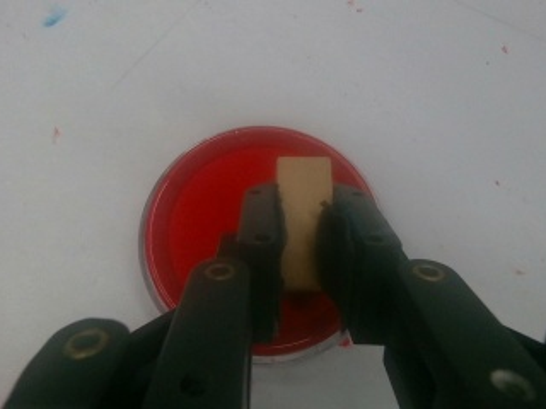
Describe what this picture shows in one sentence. A dark gripper holds a tan rectangular block over a round red dish on a white surface marked with small red and blue spots.
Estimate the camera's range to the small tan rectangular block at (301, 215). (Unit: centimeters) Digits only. 9.4
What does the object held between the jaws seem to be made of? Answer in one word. Wood
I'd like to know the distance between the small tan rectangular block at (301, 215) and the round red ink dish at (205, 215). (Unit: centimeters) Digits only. 3.9
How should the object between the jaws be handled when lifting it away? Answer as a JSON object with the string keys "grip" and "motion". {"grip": "firm, on its two opposite sides", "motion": "lift slowly straight up to avoid tipping the dish or smearing red"}
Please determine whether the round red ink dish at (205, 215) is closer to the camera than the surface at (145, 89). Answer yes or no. Yes
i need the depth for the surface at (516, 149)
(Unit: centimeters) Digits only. 15.3
